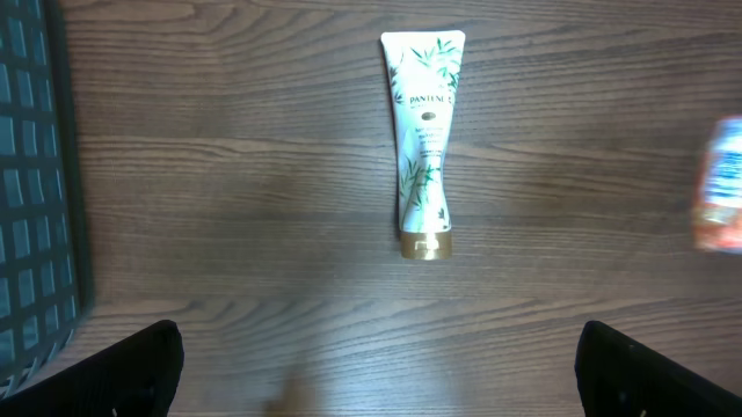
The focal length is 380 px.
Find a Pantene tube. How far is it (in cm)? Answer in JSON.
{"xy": [423, 52], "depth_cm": 34.4}
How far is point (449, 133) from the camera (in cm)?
37.5
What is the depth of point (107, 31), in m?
0.345
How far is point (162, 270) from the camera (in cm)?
37.4
